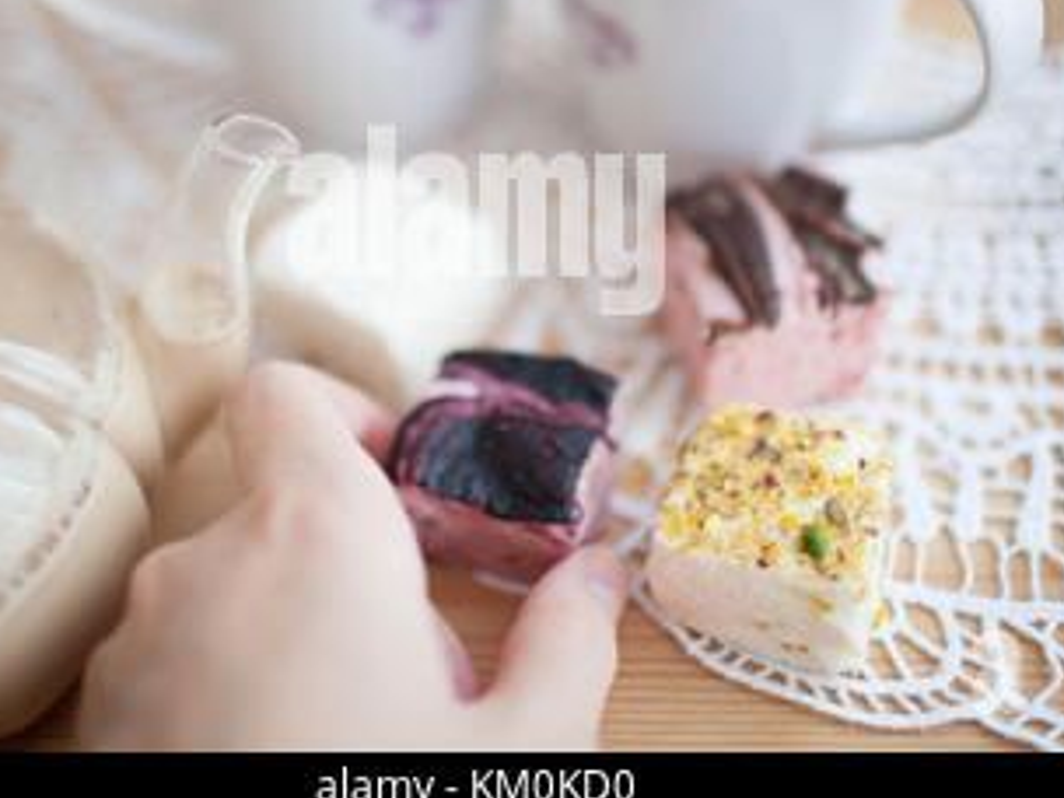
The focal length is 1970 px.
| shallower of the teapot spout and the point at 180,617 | the point at 180,617 |
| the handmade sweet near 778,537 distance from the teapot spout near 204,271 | 125 mm |
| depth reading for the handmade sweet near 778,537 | 359 mm |
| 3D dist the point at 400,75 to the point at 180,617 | 154 mm |
